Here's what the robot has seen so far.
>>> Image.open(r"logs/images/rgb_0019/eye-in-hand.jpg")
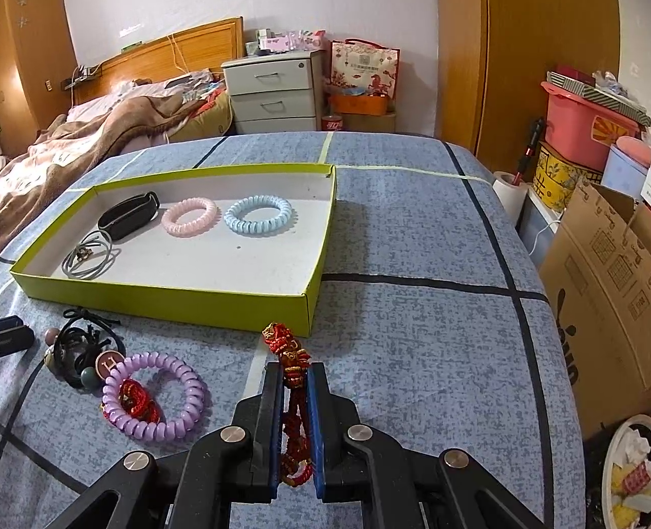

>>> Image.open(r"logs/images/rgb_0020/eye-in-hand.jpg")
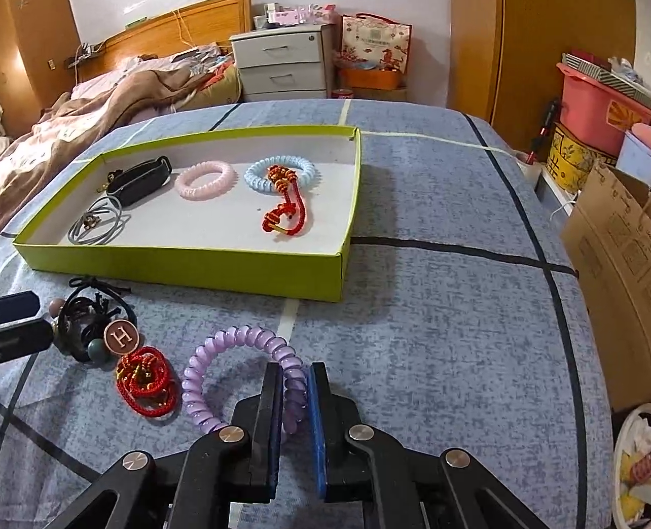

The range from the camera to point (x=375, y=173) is 24.3 centimetres.
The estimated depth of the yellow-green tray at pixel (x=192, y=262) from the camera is 14.6 centimetres.
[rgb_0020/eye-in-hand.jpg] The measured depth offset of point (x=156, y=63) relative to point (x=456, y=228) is 108.6 centimetres.
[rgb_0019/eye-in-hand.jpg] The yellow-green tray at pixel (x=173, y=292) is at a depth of 15.1 centimetres.
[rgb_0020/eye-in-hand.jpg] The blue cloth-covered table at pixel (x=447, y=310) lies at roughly 14.9 centimetres from the camera.
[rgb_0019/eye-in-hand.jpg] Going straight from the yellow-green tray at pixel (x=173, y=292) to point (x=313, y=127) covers 134.7 centimetres.
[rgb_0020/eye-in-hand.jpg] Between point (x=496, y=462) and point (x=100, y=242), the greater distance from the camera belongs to point (x=100, y=242).
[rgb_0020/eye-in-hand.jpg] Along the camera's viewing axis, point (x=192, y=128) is 35.2 centimetres out.
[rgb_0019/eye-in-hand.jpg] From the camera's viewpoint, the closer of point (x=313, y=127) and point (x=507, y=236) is point (x=507, y=236).
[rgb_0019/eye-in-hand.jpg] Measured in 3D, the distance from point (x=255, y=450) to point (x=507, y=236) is 24.7 centimetres.
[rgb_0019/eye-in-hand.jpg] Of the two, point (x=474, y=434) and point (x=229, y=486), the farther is point (x=474, y=434).
